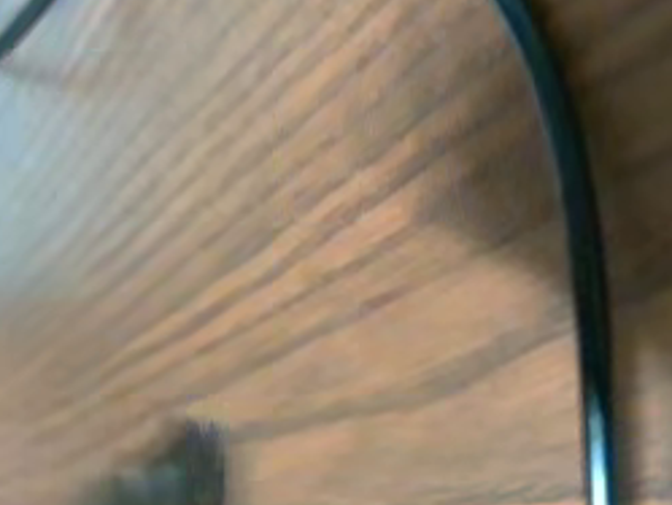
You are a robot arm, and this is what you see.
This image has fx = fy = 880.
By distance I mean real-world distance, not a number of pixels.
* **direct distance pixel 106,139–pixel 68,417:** 9 cm.
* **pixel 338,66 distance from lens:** 15 cm.
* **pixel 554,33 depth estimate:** 11 cm.
